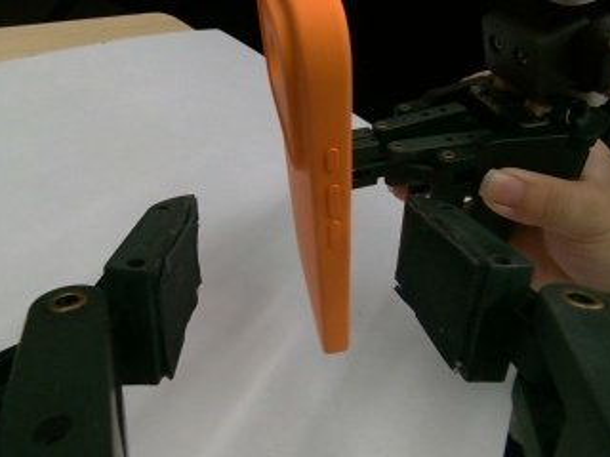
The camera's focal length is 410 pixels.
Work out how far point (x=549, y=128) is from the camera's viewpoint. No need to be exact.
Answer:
Approximately 22 centimeters
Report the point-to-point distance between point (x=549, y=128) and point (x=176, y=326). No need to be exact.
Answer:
Approximately 21 centimeters
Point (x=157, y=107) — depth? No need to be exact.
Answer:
Approximately 39 centimeters
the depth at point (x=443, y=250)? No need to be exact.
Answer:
Approximately 9 centimeters
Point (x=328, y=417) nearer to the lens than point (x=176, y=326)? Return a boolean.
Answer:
False
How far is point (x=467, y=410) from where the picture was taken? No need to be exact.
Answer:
Approximately 29 centimeters
